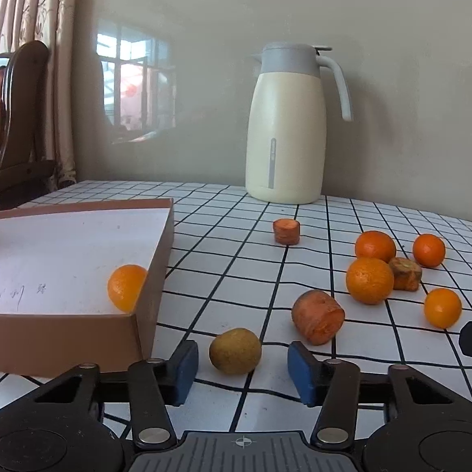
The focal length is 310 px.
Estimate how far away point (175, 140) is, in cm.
60.6
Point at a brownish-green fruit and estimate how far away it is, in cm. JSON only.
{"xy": [236, 350], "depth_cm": 15.2}
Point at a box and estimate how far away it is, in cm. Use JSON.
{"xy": [12, 286], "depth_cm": 22.2}
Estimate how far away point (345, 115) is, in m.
0.409
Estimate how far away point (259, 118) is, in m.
0.431
